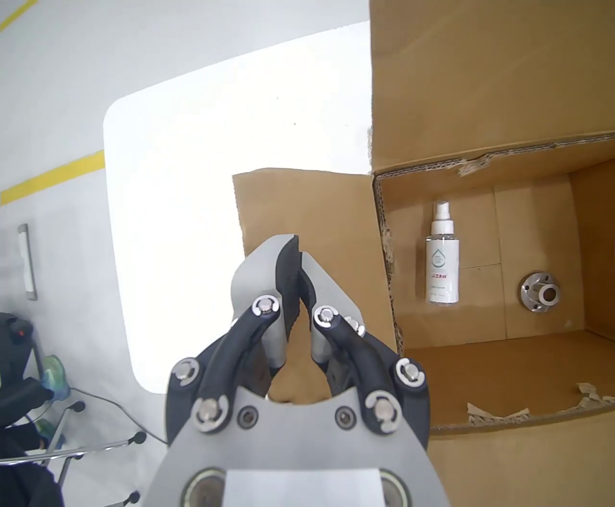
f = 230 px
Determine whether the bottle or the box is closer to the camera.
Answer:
The box.
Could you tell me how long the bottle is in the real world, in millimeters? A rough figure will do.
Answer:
138 mm.
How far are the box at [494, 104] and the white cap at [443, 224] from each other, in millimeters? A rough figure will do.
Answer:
178 mm.
